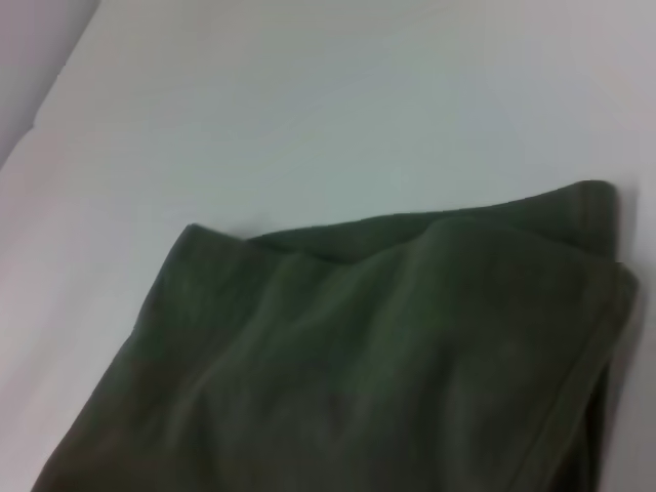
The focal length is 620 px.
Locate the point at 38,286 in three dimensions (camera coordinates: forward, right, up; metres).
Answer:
(0.513, -0.242, -0.031)

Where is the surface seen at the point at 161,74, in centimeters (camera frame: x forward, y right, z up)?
(58.5, -16.1, 16.3)

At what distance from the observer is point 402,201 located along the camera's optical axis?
1.012ft

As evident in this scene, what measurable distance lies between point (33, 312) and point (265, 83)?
256 millimetres

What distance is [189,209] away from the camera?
428mm

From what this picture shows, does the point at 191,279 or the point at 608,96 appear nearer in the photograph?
the point at 608,96

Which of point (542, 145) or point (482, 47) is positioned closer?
point (542, 145)

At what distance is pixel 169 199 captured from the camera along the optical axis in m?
0.455

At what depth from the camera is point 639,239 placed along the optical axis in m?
0.227

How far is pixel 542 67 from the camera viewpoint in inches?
11.85

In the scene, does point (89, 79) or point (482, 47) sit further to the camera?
point (89, 79)

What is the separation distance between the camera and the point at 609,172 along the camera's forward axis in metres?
0.248

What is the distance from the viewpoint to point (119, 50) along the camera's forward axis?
0.689 metres

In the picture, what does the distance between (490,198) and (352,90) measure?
0.475ft

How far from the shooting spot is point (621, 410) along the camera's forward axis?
20.1 centimetres

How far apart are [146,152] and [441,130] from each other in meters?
0.292

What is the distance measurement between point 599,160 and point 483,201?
0.049 meters

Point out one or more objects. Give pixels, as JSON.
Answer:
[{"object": "shirt", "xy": [379, 359]}]
